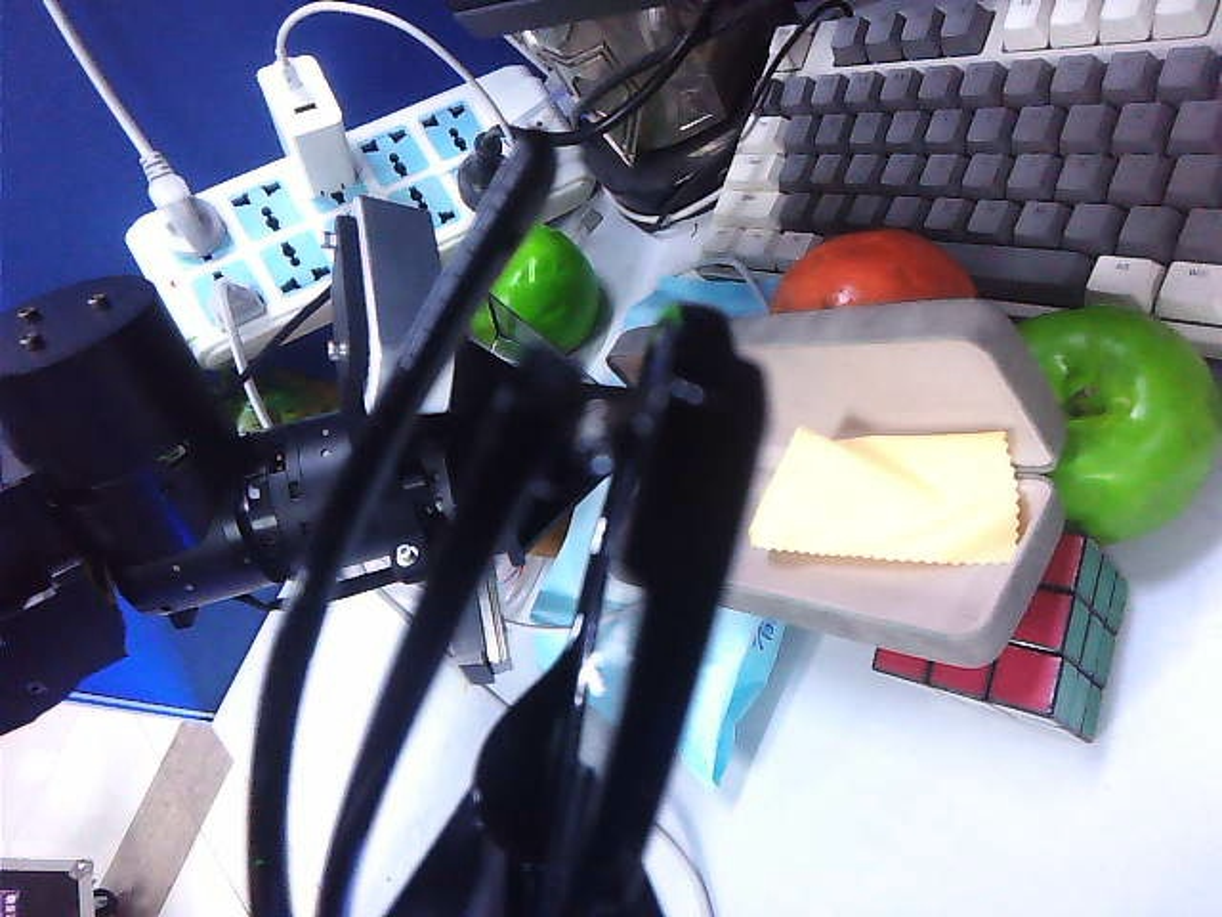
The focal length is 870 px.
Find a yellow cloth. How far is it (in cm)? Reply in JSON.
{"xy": [881, 497], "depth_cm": 28.8}
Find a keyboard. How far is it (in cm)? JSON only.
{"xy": [1037, 134], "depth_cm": 33.8}
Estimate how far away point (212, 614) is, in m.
0.615
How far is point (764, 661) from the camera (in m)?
0.366
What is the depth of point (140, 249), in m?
0.495
